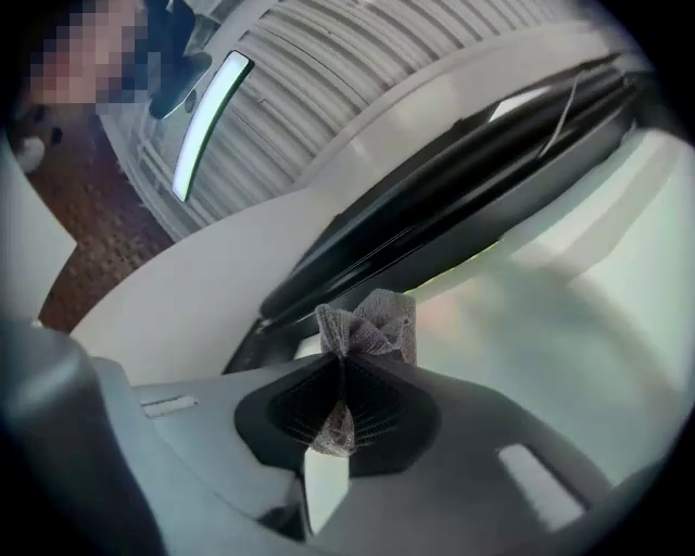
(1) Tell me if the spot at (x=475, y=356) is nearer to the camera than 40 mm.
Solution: no
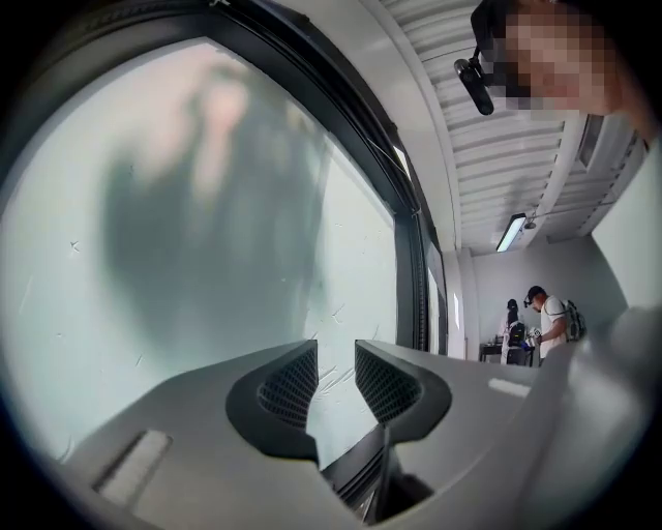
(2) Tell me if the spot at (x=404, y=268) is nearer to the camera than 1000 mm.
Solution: yes
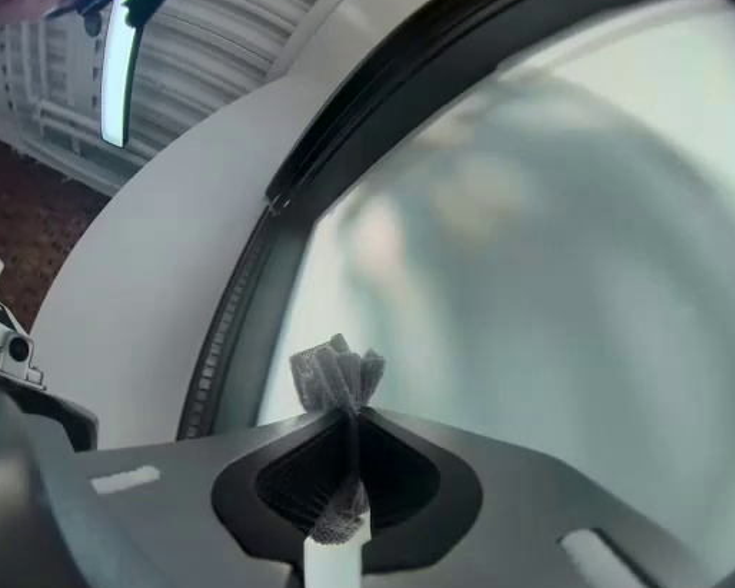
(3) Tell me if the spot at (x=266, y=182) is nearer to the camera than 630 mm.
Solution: yes
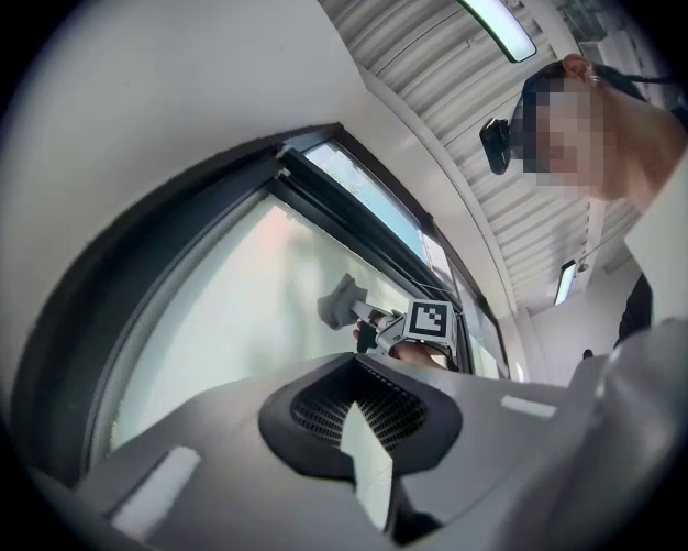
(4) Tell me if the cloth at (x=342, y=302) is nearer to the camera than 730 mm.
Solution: yes
